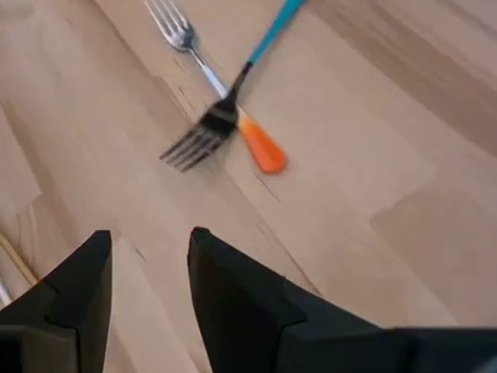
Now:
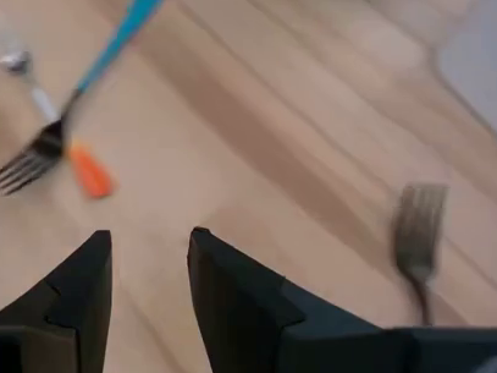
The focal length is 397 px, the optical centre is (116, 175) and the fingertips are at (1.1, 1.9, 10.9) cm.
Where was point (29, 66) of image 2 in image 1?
[195, 42]
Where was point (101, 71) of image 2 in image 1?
[274, 40]
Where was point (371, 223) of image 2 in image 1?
out of view
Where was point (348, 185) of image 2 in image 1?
out of view
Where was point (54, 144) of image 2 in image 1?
[224, 120]
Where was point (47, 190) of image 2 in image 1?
[221, 164]
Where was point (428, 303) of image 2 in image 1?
out of view
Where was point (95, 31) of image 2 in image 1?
out of view
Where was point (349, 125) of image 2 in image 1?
out of view
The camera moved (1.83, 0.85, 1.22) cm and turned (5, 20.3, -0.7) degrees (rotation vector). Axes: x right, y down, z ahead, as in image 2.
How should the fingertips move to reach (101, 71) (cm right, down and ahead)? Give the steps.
Match in image 1: (274, 40)
Lens distortion: small
With the camera's turn undone = (274, 40) rotated by (-5, -20.3, 0.7) degrees = (125, 87)
Shift in x = 125 - 101 = 24 px
Pixels from centre = 125 - 116 = 9 px
Depth = (focal length * move right - pixels from centre * move ahead) / shift = (397 * 1.83 - 9 * 1.22) / 24 = (726.51 - 10.98) / 24 = 715.53 / 24 = 29.8 cm
Right of the camera = (x - centre x) * depth / focal length = (101 - 116) * 29.8 / 397 = -1.1 cm
Down from the camera = (y - centre y) * depth / focal length = (71 - 175) * 29.8 / 397 = -7.8 cm
Offset = (right, down, depth) - fingertips = (-1.1, -7.8, 29.8) - (1.1, 1.9, 10.9) = (-2.2, -9.7, 18.9) cm
Would the fingertips close on that exact spot? no
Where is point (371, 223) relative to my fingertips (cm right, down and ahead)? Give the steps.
Match in image 1: out of view, so can't triangulate
Estimated depth ≈ 23.4 cm
Right of the camera ≈ 15.3 cm
Down from the camera ≈ 2.8 cm
Offset = (right, down, depth) - fingertips = (15.3, 2.8, 23.4) - (1.1, 1.9, 10.9) = (14.2, 0.9, 12.5) cm
Would the fingertips close on that exact spot? no
